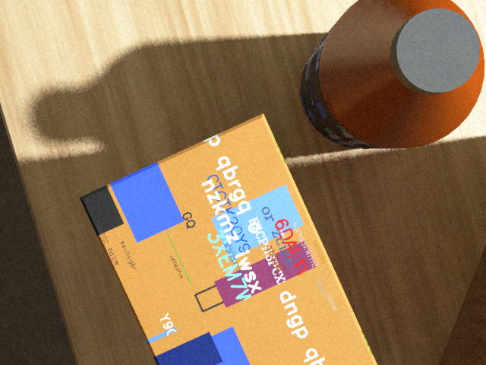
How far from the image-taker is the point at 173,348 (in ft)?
0.747

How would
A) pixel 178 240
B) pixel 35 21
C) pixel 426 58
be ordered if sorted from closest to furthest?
pixel 178 240 → pixel 426 58 → pixel 35 21

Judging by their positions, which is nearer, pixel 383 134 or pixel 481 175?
pixel 383 134

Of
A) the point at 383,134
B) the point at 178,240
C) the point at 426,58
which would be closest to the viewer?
the point at 178,240

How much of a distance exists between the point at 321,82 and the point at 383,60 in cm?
5.3

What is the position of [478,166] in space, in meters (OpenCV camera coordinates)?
(0.140, -0.009, 0.515)

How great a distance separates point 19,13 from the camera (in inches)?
20.04

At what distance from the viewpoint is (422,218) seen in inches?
20.32

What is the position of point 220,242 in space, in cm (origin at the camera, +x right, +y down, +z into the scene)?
(-0.6, 1.6, 22.7)

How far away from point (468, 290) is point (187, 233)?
33.1 centimetres

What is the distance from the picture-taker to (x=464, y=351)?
0.484m

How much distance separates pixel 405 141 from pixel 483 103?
0.167 metres

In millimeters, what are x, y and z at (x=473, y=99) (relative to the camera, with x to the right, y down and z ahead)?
(98, -35, 366)

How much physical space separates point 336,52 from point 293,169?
6.24 inches

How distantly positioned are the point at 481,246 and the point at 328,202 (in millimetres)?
96

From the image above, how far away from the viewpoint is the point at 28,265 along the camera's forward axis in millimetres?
1140

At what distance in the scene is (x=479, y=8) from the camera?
51.2 centimetres

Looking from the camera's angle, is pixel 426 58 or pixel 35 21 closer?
pixel 426 58

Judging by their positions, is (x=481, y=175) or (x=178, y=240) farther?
(x=481, y=175)

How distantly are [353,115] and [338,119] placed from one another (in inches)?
0.72

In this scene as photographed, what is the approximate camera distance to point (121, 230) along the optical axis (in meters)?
0.226

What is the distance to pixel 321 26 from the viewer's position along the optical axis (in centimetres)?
51.1

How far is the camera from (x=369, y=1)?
364mm
